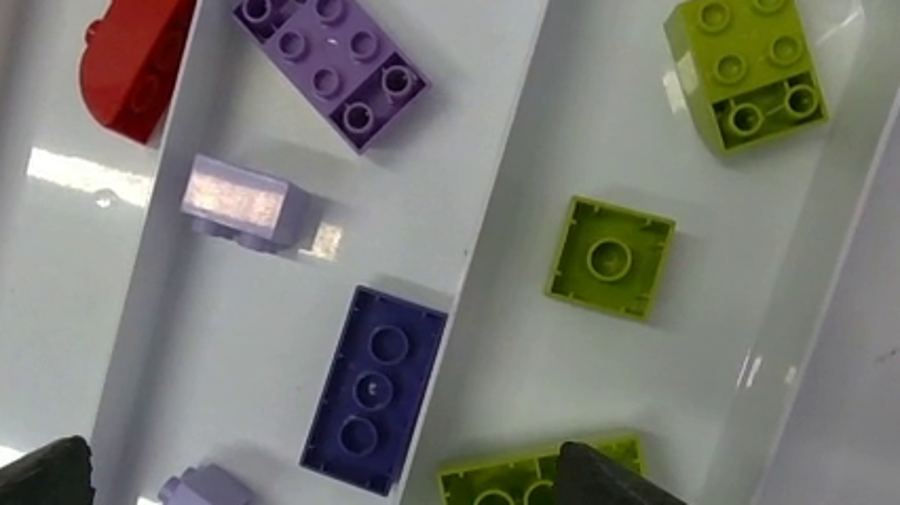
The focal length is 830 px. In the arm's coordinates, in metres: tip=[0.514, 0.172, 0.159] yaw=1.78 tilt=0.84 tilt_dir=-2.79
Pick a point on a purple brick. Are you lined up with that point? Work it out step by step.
Purple brick: at (381, 370)
Going straight down, the gripper lands at: (396, 396)
Offset right in the image ≈ -0.005 m
Offset up in the image ≈ 0.008 m
Image right, in the arm's axes = (cos(yaw), sin(yaw)) = (cos(1.78), sin(1.78)) = (-0.208, 0.978)
Image up, in the arm's axes = (-sin(yaw), cos(yaw)) = (-0.978, -0.208)
Move = offset right × image right + offset up × image up = -0.005 × (-0.208, 0.978) + 0.008 × (-0.978, -0.208) = (-0.007, -0.007) m
Goal = tip + move = (0.514, 0.172) + (-0.007, -0.007) = (0.507, 0.165) m
Length of the move = √((-0.007)² + (-0.007)²) = 0.010 m
Lined up (within 0.02 m)? 0.010 < 0.02, so yes
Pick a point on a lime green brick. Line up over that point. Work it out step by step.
Lime green brick: at (611, 250)
Going straight down, the gripper lands at: (396, 396)
Offset right in the image ≈ 0.067 m
Offset up in the image ≈ 0.047 m
Image right, in the arm's axes = (cos(yaw), sin(yaw)) = (cos(1.78), sin(1.78)) = (-0.208, 0.978)
Image up, in the arm's axes = (-sin(yaw), cos(yaw)) = (-0.978, -0.208)
Move = offset right × image right + offset up × image up = 0.067 × (-0.208, 0.978) + 0.047 × (-0.978, -0.208) = (-0.060, 0.056) m
Goal = tip + move = (0.514, 0.172) + (-0.060, 0.056) = (0.454, 0.228) m
Length of the move = √((-0.060)² + 0.056²) = 0.082 m
Already lined up (within 0.02 m)? 0.082 ≥ 0.02, so no
